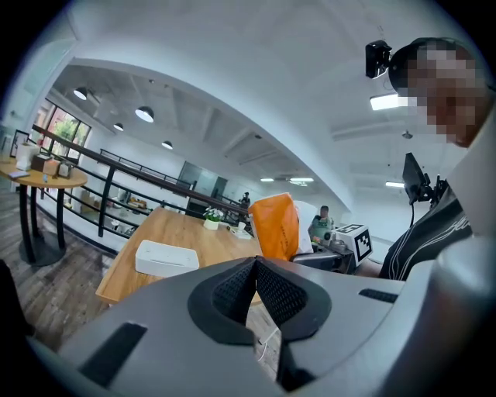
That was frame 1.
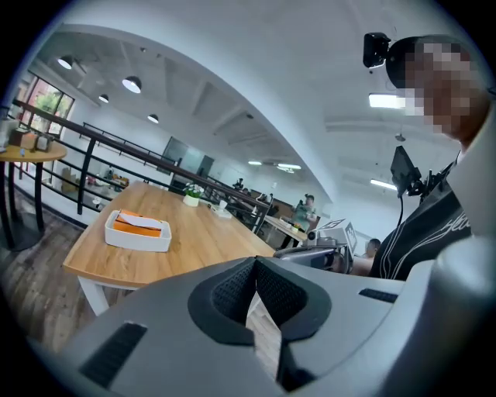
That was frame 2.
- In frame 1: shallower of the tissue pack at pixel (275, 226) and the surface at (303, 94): the tissue pack at pixel (275, 226)
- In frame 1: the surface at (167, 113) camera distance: 3.76 m
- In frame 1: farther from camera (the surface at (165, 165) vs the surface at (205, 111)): the surface at (165, 165)
